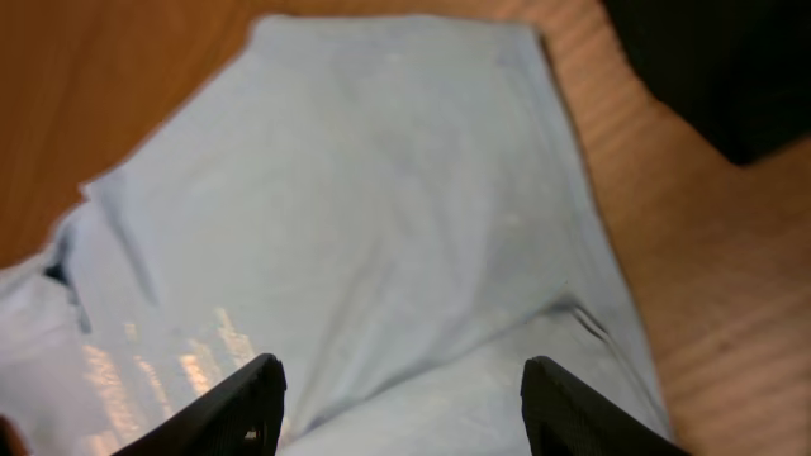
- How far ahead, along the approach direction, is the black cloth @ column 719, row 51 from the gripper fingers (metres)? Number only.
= 0.082
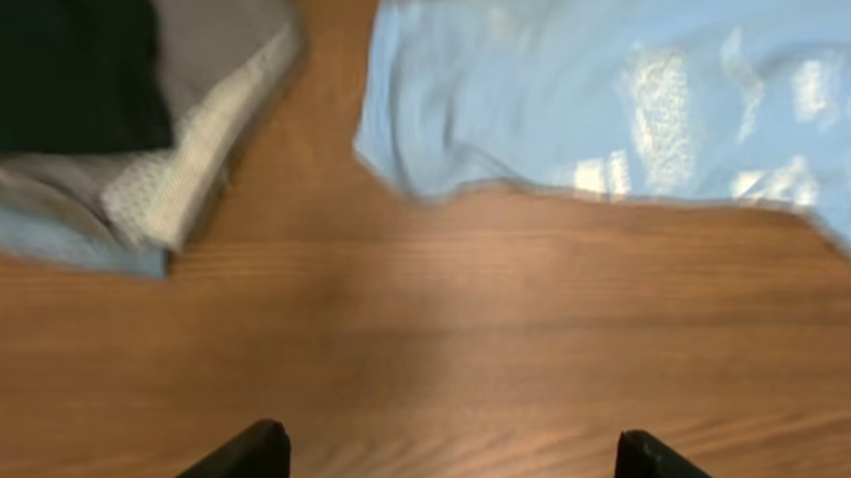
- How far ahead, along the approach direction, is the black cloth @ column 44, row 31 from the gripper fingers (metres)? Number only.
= 0.254
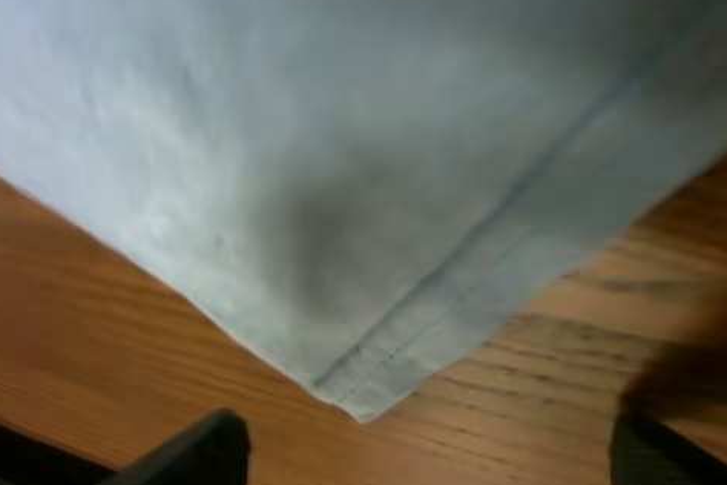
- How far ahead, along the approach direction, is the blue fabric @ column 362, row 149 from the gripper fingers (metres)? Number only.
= 0.006
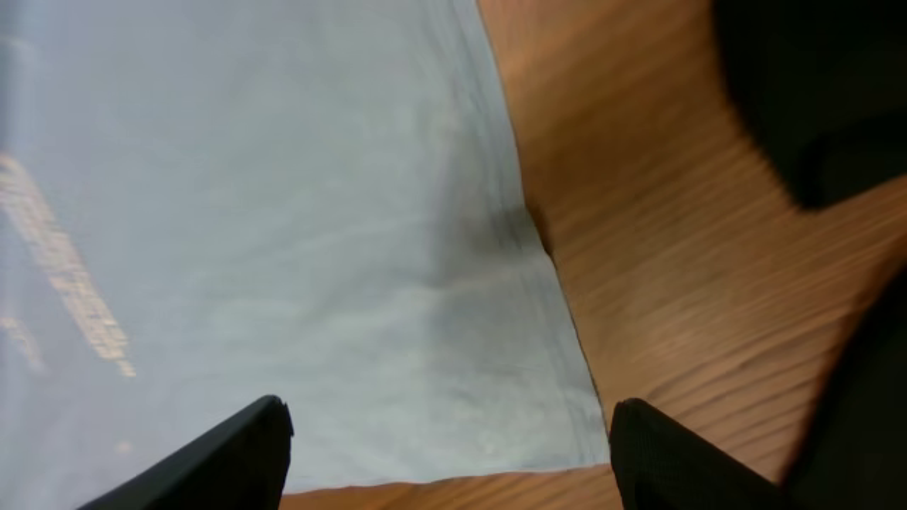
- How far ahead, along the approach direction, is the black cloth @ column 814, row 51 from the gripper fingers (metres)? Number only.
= 0.096
